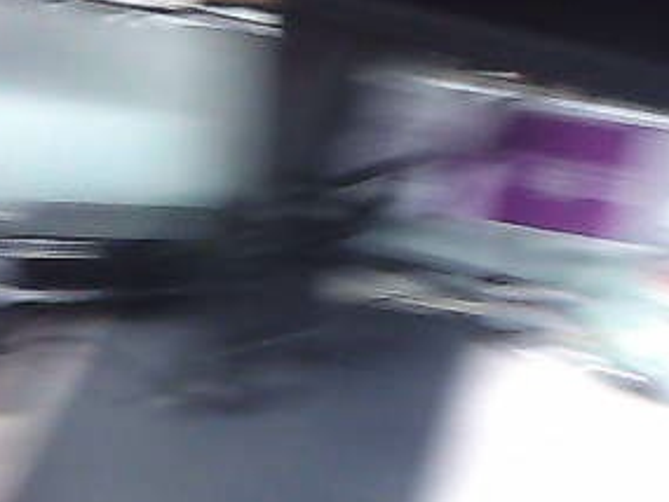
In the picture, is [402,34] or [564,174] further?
[564,174]

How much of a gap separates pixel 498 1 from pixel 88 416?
33.6 cm

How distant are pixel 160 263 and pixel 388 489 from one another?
0.20 m

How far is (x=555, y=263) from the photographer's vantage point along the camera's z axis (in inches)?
25.87

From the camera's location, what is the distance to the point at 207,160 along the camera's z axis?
669mm

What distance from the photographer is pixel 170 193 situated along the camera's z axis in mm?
686

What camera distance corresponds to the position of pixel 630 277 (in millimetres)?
657

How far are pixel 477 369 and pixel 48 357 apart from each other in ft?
0.81

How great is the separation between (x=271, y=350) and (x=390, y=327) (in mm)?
76

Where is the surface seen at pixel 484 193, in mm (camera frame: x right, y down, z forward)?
(88, -35, 630)

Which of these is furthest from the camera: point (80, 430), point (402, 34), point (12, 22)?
point (12, 22)

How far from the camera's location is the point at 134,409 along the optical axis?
605 mm

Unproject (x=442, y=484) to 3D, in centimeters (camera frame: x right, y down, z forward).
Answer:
(5.8, 12.9, 57.9)

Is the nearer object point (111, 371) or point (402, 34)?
point (402, 34)

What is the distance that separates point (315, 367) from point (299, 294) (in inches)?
2.06

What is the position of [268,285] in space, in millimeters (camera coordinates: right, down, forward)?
(-36, 19, 603)

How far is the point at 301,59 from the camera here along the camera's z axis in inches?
20.47

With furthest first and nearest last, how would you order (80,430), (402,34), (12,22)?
(12,22), (80,430), (402,34)

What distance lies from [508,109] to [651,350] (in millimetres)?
176

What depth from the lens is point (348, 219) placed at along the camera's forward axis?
58.9 centimetres

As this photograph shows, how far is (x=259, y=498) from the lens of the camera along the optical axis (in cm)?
55.7

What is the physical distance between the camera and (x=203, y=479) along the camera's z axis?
1.858 feet
